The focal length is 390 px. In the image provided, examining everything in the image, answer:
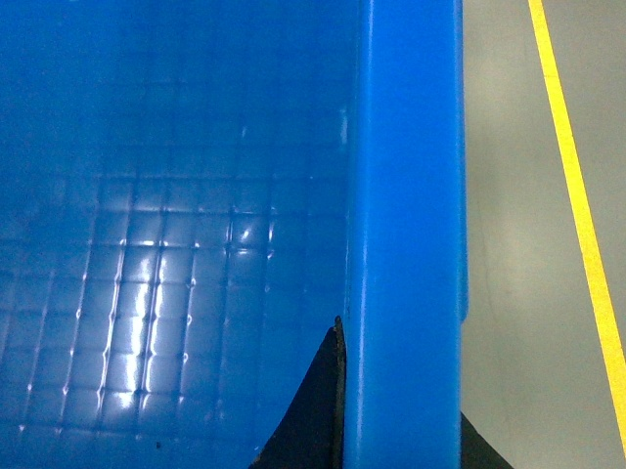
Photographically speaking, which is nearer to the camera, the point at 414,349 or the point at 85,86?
the point at 414,349

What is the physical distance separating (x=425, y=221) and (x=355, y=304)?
1.8 centimetres

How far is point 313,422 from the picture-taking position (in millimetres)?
61

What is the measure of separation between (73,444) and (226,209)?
15.1 centimetres

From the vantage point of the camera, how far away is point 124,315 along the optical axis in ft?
0.72

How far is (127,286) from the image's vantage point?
0.22m

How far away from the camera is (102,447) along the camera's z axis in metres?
0.21

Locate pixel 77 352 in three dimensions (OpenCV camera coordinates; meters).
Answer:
(-0.136, 0.062, 0.218)

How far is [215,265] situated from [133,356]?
2.62 inches

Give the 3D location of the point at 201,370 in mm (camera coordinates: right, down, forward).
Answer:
(-64, 69, 210)

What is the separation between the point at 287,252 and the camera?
0.22m

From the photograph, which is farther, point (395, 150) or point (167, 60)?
point (167, 60)

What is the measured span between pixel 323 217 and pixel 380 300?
0.16 m

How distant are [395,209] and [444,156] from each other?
1.2cm

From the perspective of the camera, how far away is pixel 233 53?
23.8cm

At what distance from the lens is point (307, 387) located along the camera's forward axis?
68mm

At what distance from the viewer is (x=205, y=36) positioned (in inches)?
9.51

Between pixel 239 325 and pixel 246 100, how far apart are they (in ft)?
0.43

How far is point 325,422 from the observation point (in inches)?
2.39

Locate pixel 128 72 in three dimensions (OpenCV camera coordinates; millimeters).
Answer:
(-119, -106, 243)
